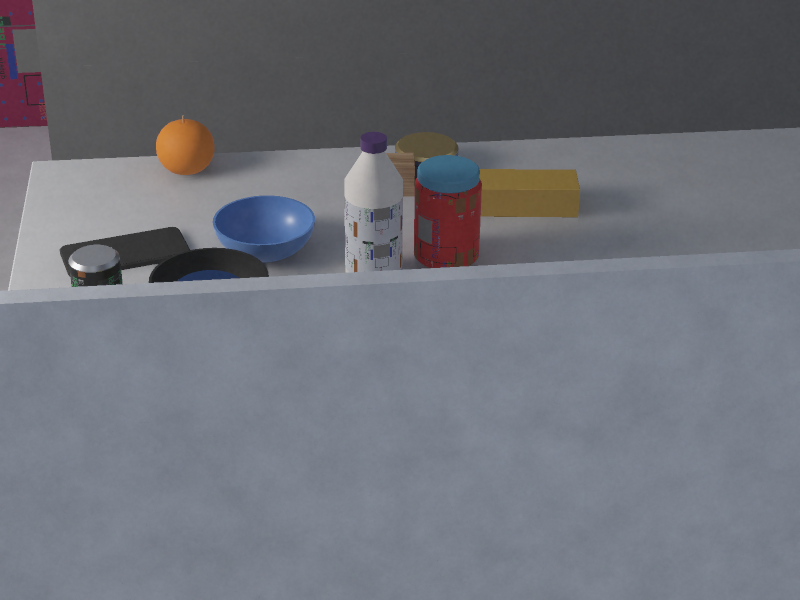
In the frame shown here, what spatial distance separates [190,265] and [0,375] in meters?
0.56

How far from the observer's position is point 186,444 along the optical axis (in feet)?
4.29

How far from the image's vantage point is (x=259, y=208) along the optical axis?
75.43 inches

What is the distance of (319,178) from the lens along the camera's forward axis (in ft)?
6.71

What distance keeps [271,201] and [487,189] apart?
0.27 m

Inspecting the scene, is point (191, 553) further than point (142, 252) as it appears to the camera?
No

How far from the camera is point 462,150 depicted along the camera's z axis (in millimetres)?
2120

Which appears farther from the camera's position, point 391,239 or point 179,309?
point 391,239

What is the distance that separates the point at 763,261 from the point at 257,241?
2.559ft

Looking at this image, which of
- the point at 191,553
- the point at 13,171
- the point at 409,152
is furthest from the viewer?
the point at 13,171

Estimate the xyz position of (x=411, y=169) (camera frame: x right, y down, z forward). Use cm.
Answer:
(1.5, -16.8, 198.4)

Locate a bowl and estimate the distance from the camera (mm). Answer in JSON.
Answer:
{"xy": [264, 226], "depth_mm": 1915}

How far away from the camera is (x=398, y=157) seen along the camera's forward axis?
79.01 inches

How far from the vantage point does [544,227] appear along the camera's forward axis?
194.0 cm

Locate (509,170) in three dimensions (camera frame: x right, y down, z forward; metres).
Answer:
(0.141, -0.167, 1.984)

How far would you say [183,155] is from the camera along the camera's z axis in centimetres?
200.7

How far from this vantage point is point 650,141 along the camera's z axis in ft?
7.05

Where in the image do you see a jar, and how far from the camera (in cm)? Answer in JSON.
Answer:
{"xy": [447, 212], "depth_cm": 179.7}

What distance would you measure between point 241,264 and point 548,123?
32.74 inches
